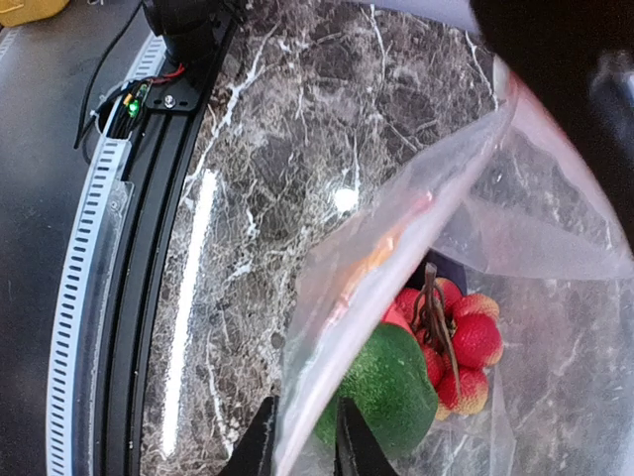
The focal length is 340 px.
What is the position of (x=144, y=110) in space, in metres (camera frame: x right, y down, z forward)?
(-0.204, -0.160, 0.370)

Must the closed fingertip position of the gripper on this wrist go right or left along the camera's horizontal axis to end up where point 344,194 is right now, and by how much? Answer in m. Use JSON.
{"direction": "right", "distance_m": 0.039}

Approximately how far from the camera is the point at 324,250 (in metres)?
0.340

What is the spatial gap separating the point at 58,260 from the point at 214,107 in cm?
25.9

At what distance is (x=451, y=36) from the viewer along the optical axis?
441 millimetres

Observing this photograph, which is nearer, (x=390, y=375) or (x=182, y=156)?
(x=390, y=375)

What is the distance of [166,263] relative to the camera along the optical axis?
331mm

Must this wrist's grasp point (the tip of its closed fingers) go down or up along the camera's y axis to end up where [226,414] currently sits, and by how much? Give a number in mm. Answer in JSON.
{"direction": "down", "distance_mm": 122}

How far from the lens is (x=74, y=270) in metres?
0.318

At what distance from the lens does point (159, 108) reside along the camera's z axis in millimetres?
363

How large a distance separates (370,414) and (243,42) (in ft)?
1.494

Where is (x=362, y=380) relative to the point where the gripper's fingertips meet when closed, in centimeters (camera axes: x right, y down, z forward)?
(2.2, 0.5, 3.5)

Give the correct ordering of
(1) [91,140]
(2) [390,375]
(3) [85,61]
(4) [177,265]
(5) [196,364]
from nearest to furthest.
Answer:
(2) [390,375], (5) [196,364], (4) [177,265], (1) [91,140], (3) [85,61]

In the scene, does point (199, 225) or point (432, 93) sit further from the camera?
point (432, 93)

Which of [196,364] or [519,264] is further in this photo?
[519,264]

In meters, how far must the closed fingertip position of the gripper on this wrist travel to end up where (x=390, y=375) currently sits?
0.050

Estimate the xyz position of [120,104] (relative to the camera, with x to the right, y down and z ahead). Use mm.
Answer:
(-243, -174, 372)

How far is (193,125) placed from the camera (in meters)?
0.370

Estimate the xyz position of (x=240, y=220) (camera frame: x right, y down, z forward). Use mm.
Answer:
(-70, -19, 347)

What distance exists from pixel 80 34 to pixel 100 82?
14.5 centimetres

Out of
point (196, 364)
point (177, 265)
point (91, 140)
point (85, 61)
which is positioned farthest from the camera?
point (85, 61)

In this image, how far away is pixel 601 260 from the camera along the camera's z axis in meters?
0.365

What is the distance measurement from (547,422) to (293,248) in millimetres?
392

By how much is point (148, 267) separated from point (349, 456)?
1.050ft

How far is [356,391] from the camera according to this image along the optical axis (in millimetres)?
127

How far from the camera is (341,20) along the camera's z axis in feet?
1.406

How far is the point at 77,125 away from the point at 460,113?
1.667 feet
